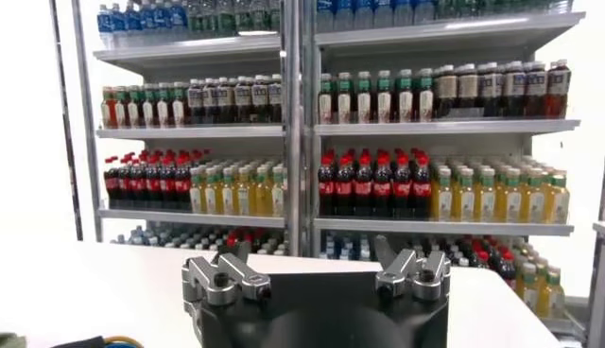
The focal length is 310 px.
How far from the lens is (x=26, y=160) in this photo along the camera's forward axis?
7.511 ft

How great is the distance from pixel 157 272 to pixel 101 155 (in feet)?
6.278

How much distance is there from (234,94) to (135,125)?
48.5 cm

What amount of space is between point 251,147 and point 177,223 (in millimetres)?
533

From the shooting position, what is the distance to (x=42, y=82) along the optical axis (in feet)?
7.098

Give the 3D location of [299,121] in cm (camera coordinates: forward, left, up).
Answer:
(107.8, 2.3, 19.3)

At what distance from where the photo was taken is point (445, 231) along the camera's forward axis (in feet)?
3.644

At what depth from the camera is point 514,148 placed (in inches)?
52.92

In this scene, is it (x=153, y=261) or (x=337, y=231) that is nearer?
(x=153, y=261)

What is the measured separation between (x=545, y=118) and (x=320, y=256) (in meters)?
0.931

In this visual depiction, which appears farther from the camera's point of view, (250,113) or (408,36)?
(250,113)

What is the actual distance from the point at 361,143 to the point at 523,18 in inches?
28.23

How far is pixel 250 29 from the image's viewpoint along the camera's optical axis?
1.245 metres

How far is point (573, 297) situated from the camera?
1547 millimetres

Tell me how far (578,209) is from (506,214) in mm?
736

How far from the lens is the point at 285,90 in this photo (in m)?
1.068

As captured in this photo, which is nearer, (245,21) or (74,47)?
(245,21)

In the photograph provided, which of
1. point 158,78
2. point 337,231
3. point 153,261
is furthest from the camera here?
point 158,78

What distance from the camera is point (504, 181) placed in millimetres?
1072

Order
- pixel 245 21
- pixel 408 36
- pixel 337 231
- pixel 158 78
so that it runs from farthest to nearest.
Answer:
pixel 158 78 > pixel 337 231 > pixel 245 21 > pixel 408 36

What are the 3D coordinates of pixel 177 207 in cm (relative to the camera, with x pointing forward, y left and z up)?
(134.8, 55.5, -12.7)

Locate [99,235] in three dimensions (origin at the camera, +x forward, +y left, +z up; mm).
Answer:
(2192, 1454, -408)

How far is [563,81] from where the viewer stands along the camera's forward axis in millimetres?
1010
